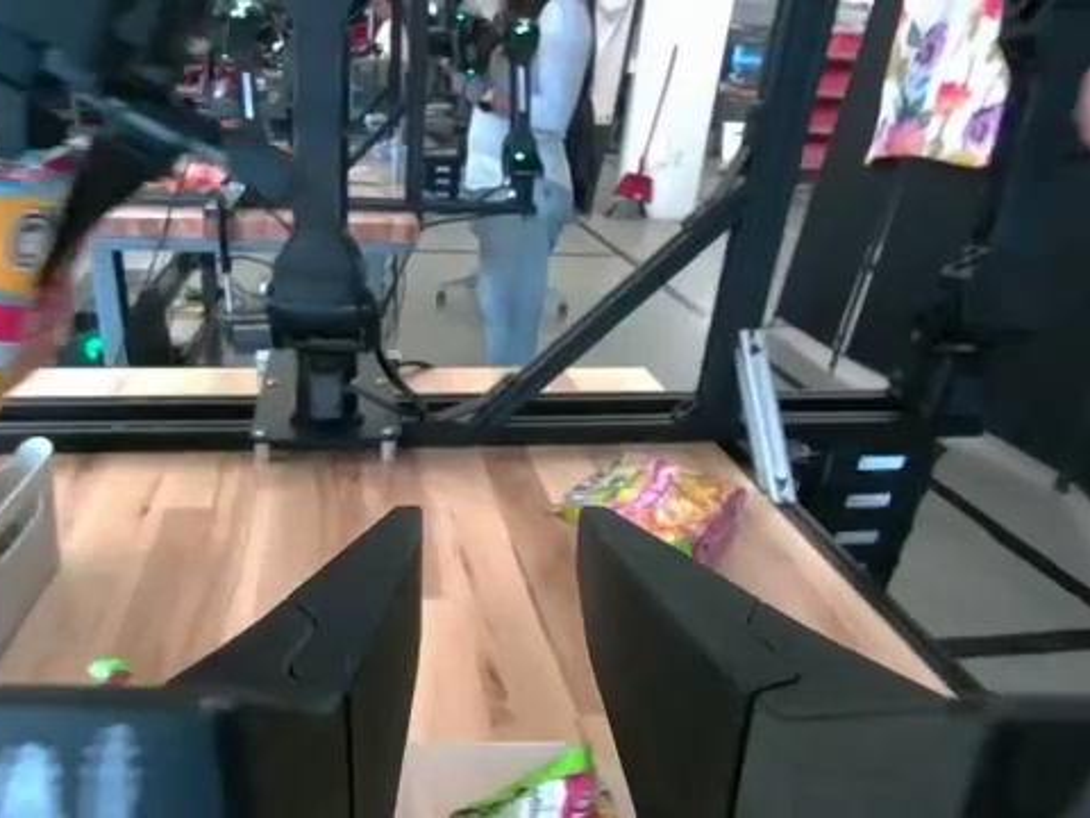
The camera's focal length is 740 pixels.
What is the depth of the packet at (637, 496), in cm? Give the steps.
Actual span ≈ 11.1 cm
Opposite edges: (584, 480), (733, 527)
Apparent span = sqrt((733 - 584)^2 + (527 - 480)^2) = 156 px
Depth = focal length * actual span / apparent span = 740 * 11.1 / 156 = 52.7 cm
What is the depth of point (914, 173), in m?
2.879
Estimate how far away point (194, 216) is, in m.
1.580
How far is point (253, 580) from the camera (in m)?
0.484
